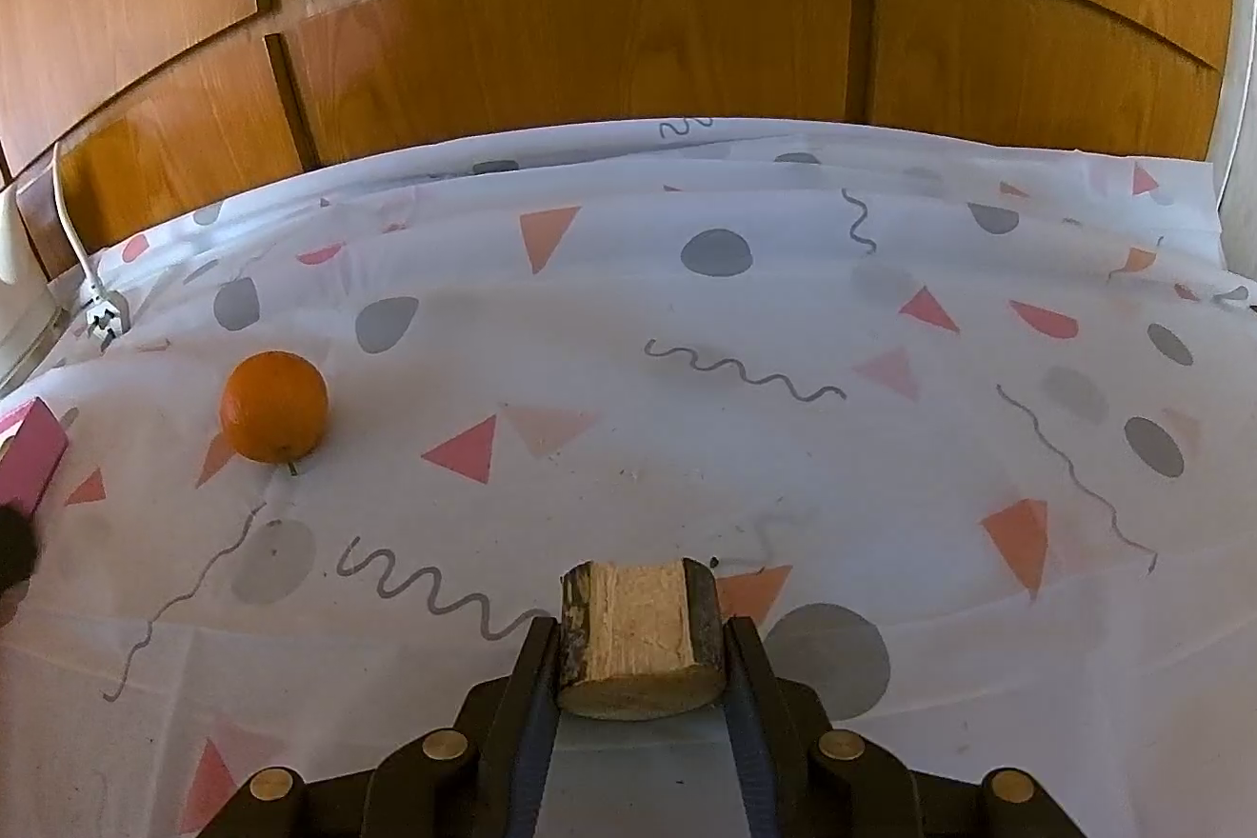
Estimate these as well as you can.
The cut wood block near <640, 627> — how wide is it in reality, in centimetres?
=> 2.9 cm.
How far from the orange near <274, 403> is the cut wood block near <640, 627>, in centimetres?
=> 13.7 cm.
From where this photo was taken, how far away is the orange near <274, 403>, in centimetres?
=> 15.7 cm.
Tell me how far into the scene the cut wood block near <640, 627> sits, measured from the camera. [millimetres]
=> 102 mm.
